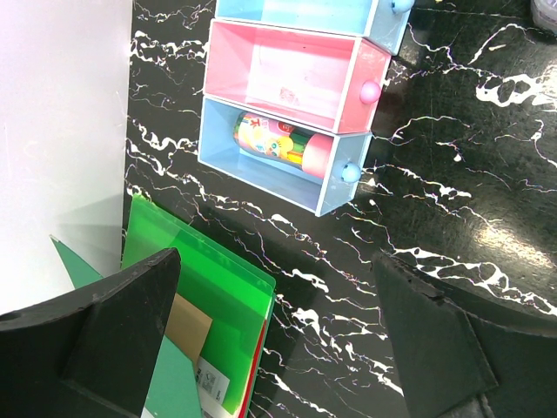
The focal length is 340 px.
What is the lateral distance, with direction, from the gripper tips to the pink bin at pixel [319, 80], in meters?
0.043 right
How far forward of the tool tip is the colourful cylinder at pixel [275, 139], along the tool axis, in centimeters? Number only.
20.7
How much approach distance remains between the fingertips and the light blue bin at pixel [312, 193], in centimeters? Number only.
16.0
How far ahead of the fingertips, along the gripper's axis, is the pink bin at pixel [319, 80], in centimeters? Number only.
25.6
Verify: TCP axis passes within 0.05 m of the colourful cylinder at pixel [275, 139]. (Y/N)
N.
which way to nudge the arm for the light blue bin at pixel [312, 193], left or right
right
